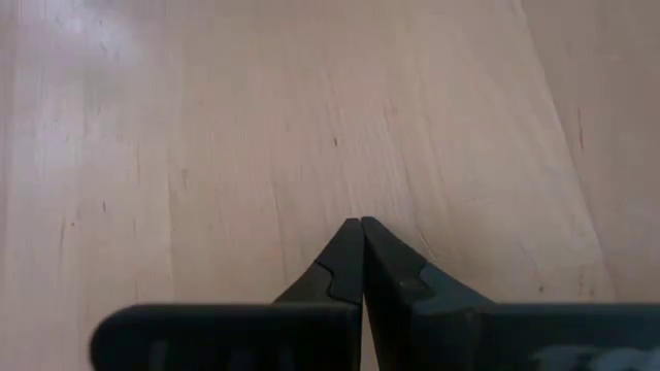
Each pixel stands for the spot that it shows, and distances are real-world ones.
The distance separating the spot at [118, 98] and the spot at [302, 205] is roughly 8.9 cm.
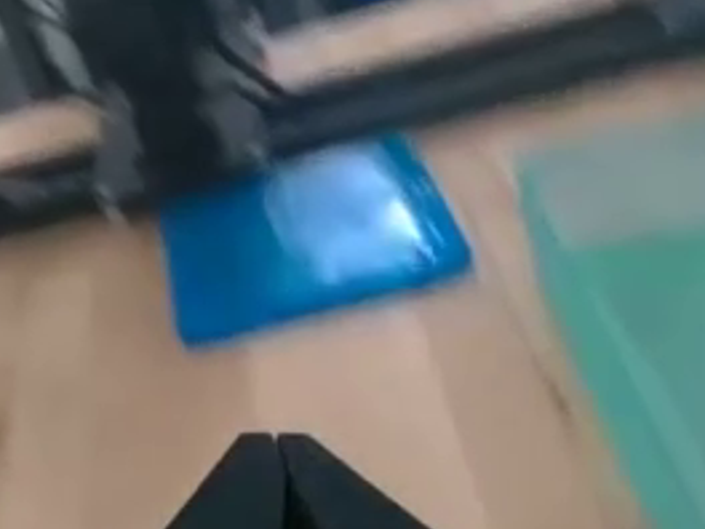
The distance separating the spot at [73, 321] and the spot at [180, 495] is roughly 16.5 cm.
